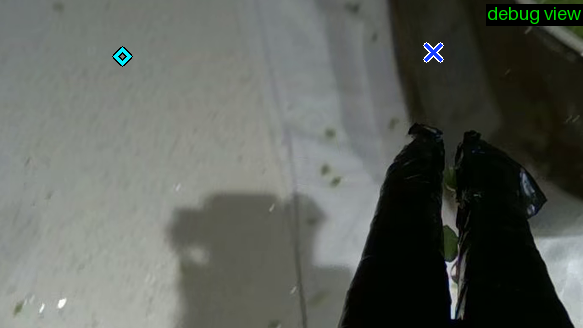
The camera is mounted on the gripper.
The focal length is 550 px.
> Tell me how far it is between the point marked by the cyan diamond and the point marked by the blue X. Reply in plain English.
Measured in 3D, the distance from the point marked by the cyan diamond to the point marked by the blue X is 256 millimeters.
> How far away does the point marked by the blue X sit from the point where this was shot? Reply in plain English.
The z-distance from the camera to the point marked by the blue X is 395 millimeters.
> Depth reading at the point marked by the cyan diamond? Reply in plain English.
The picture puts the point marked by the cyan diamond at a depth of 488 millimeters.
